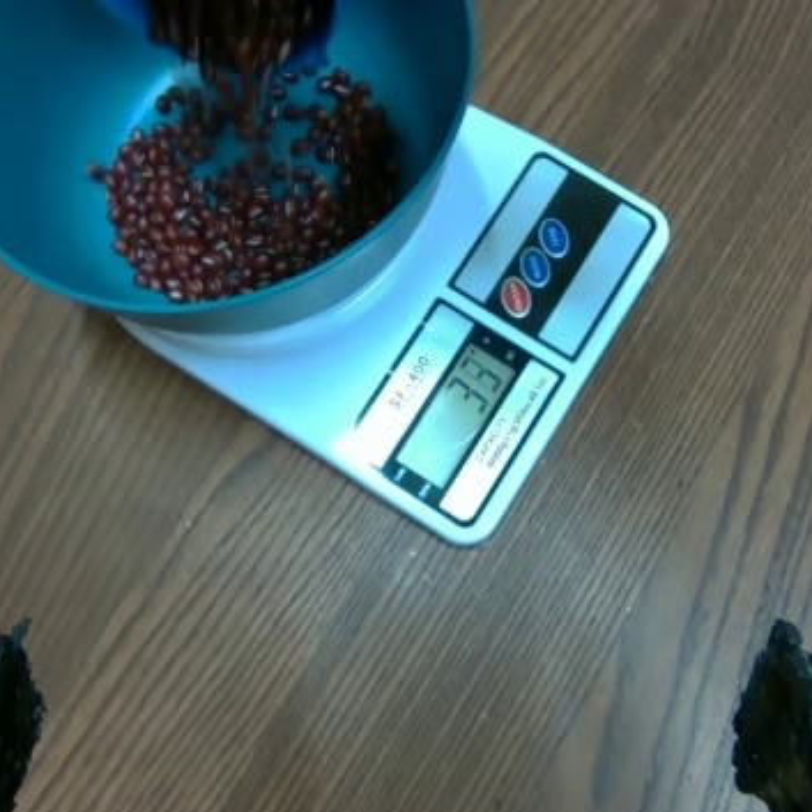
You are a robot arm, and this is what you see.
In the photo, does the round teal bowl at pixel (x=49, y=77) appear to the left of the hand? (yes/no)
Yes.
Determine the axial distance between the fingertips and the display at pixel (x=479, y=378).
18.4 cm.
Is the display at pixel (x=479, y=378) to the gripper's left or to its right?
Right.
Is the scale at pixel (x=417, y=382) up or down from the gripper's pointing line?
Down.
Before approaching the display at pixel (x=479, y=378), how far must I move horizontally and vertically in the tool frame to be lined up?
2.9 cm to the right and 3.7 cm down.
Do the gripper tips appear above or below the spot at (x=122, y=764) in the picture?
Above.
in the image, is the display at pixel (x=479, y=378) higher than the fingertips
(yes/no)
Yes.
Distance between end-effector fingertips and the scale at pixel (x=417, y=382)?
18.7 cm.
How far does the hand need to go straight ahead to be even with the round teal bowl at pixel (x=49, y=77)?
22.1 cm.
